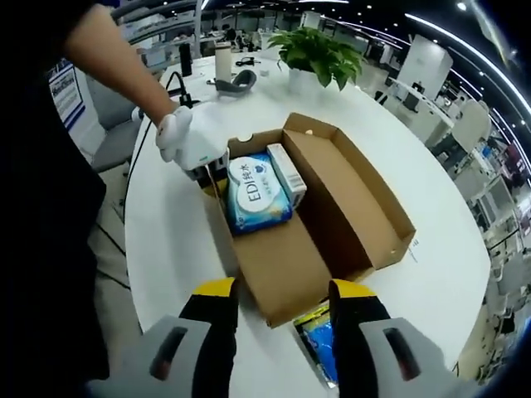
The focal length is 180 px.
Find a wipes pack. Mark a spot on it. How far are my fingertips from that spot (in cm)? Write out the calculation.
Where the fingertips would meet: pixel (293, 274), depth ≈ 12.8 cm
Wipes pack: pixel (259, 205), depth ≈ 26.1 cm
Ahead = object depth - fingertip depth = 26.1 - 12.8 = 13.3 cm
Right of the fingertips ≈ -4.1 cm
Down from the fingertips ≈ -5.2 cm
Total distance = sqrt(ahead^2 + right^2 + down^2) = sqrt(13.3^2 + (-4.1)^2 + (-5.2)^2) = 14.9 cm
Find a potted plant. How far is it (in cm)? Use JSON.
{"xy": [312, 54], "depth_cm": 42.7}
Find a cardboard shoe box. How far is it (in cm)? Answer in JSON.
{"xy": [349, 230], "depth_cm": 23.0}
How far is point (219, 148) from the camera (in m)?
0.184
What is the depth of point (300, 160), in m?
0.295
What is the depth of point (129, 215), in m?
0.272
